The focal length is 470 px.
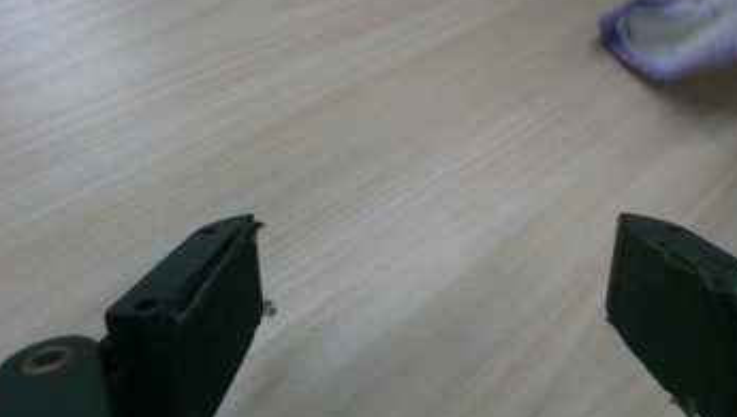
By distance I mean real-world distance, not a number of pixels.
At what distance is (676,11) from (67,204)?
0.240 metres

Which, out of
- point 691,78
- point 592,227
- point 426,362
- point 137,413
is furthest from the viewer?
point 691,78

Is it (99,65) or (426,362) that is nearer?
(426,362)

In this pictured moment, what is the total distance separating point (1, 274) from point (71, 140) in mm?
45

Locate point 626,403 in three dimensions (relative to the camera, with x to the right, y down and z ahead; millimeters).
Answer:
(68, 51, 117)

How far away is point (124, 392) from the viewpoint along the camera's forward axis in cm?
6.3

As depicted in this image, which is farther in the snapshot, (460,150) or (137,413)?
(460,150)

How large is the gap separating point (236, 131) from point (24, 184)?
0.061m

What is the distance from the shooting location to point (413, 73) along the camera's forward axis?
0.587 feet

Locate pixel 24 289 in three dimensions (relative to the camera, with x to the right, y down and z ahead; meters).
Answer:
(-0.087, 0.021, 0.123)

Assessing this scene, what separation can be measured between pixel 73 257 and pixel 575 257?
0.470ft

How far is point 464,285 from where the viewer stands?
0.435 ft

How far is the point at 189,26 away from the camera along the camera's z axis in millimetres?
182

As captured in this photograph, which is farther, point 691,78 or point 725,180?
point 691,78

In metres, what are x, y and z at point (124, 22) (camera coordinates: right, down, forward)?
(-0.092, -0.070, 0.181)

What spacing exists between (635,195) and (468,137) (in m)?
0.061

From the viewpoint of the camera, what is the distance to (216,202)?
141 millimetres

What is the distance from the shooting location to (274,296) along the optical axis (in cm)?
12.7

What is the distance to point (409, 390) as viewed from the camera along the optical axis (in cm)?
11.6

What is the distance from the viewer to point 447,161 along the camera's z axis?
6.18 inches

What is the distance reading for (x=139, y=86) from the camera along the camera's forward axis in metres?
0.164

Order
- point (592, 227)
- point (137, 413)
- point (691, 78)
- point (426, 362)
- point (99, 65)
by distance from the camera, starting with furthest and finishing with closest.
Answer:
point (691, 78)
point (99, 65)
point (592, 227)
point (426, 362)
point (137, 413)
